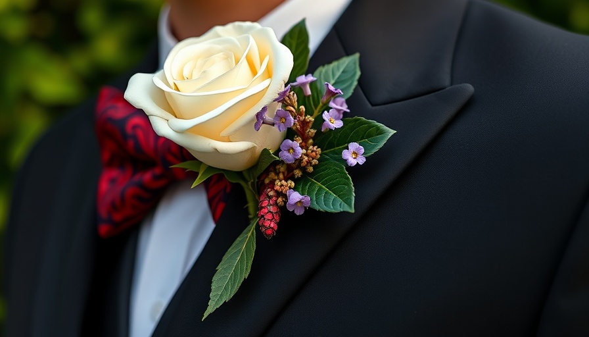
> Camera-to-green leaf at (233, 268) range?
334 mm.
> What is the distance between the camera and the white rose?
316 mm.
> Ranking the boutonniere and the red patterned bow tie by distance from the camera, which comes out farther?
The red patterned bow tie.
> Would you say the small pink bud spike sits under 100 mm away from the camera? (Y/N)
N.
> Depth reading at the green stem at (250, 199)?
355 mm.
